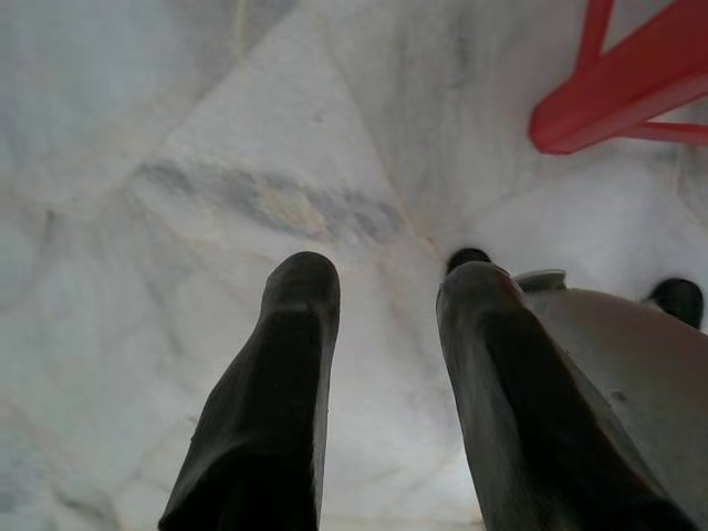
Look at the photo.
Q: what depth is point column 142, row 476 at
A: Roughly 70.8 cm.
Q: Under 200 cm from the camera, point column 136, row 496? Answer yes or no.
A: Yes.
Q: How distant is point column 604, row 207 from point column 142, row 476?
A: Roughly 80.7 cm.
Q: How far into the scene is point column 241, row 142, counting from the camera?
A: Roughly 64.2 cm.
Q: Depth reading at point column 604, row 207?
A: Roughly 61.9 cm.
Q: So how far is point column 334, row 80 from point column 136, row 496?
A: Roughly 71.2 cm.
